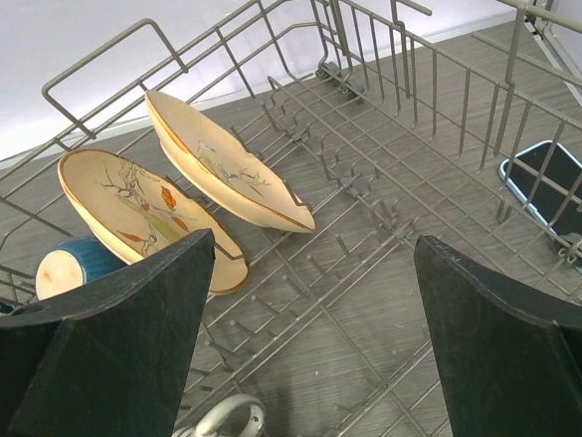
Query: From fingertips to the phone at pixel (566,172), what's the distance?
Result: 39.4 centimeters
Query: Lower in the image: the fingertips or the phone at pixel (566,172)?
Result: the fingertips
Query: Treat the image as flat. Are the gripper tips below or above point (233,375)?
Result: above
